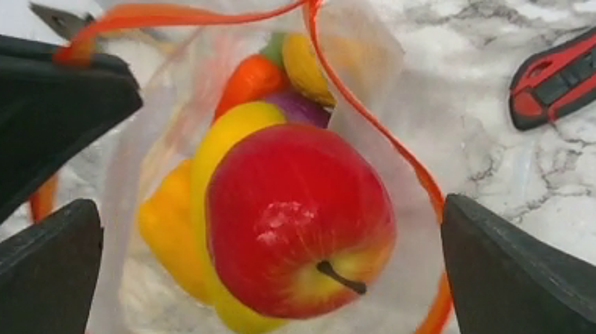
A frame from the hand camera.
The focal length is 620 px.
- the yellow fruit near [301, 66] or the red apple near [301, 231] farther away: the yellow fruit
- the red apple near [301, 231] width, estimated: 0.07 m
